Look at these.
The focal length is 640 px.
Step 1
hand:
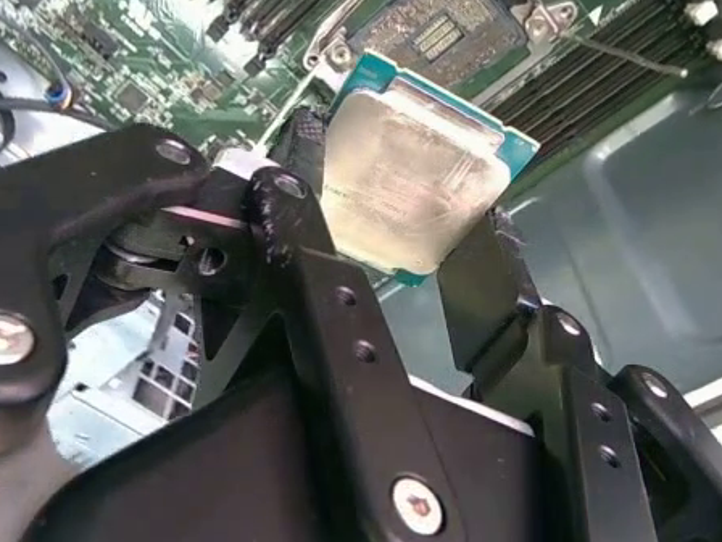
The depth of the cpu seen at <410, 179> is 143 mm.
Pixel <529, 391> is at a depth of 105 mm.
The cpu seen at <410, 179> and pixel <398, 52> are 147 mm apart.
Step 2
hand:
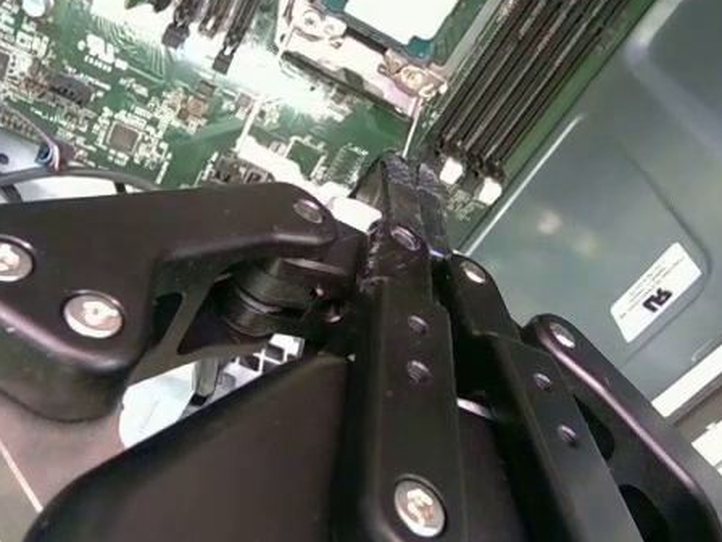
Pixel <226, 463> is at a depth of 66 mm.
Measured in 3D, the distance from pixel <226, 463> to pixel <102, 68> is 237 mm.
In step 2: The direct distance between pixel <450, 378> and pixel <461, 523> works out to 24 mm.
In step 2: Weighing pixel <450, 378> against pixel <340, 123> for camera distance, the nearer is pixel <450, 378>.
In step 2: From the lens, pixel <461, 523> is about 65 mm away.
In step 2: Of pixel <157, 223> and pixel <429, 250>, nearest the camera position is pixel <157, 223>.
